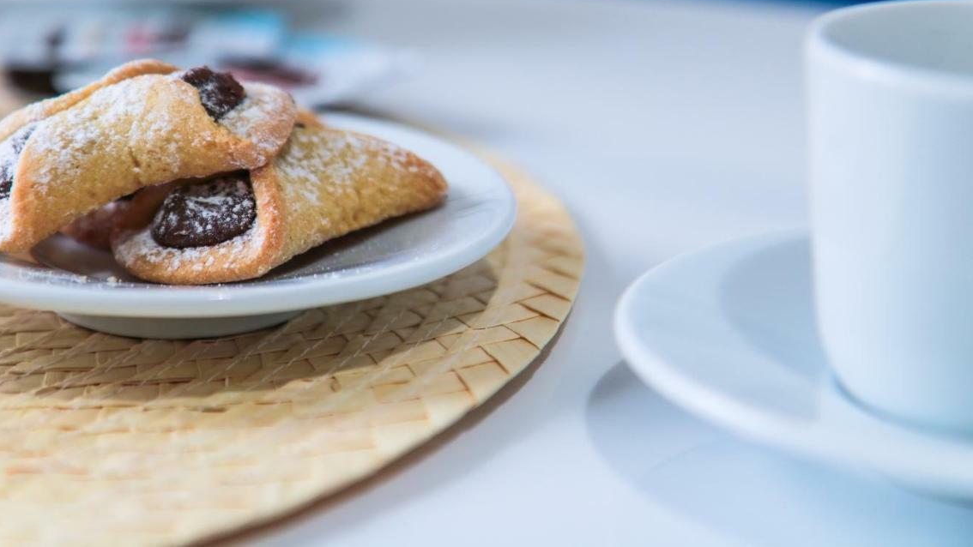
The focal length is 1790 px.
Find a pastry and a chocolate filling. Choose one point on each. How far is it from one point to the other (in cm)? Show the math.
Pastry: at (110, 148), depth ~ 39.3 cm
Chocolate filling: at (205, 213), depth ~ 39.4 cm
Difference across the image ~ 2.5 cm
Depth difference = 39.4 - 39.3 = 0.1 cm
Straight-line distance = sqrt(difference across the image**2 + depth difference**2) = sqrt(2.5**2 + 0.1**2) = 2.5 cm
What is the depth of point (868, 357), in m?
0.338
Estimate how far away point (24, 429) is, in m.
0.358
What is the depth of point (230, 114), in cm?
40.7
